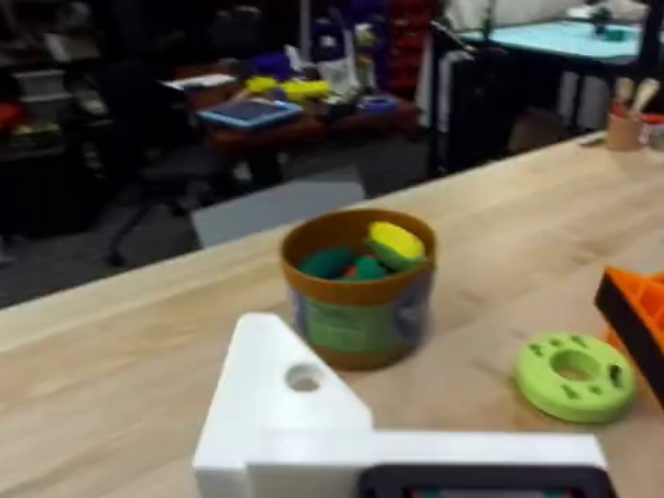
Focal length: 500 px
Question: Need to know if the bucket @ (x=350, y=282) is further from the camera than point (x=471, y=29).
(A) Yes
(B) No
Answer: B

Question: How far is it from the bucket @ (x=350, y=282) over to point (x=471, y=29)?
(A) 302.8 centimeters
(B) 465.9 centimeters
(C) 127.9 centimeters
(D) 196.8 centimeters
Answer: A

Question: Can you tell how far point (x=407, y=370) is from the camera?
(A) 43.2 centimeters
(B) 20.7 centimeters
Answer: A

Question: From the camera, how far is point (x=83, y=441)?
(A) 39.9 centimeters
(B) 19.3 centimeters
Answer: A

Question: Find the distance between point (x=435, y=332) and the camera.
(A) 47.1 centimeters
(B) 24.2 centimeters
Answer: A

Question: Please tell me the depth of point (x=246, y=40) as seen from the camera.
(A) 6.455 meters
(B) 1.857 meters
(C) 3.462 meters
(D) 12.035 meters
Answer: C

